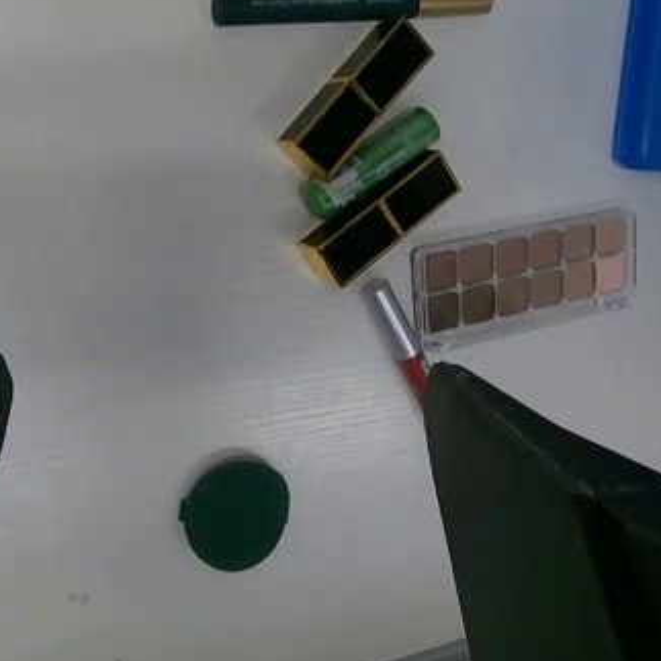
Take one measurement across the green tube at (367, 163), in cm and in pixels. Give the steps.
Real size: about 7.0 cm
Edge pixels: (307, 208), (432, 116)
Size in the image = sqrt((432 - 307)^2 + (208 - 116)^2) = 155 px
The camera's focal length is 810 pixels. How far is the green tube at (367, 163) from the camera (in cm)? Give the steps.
Distance = focal length * real size / size in the image = 810 * 7.0 / 155 = 36.6 cm
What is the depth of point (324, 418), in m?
0.389
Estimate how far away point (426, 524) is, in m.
0.422
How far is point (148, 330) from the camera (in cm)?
35.1
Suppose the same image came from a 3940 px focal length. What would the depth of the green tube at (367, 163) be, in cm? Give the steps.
Distance = focal length * real size / size in the image = 3940 * 7.0 / 155 = 177.9 cm
